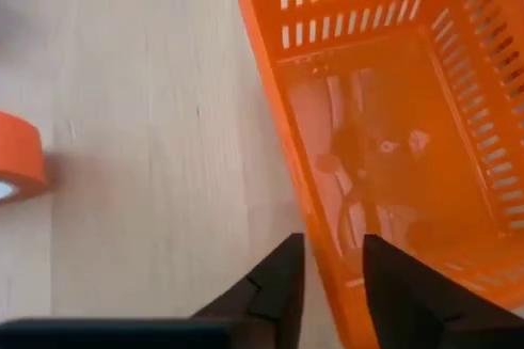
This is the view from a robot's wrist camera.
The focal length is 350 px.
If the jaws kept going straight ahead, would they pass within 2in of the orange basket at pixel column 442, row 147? No
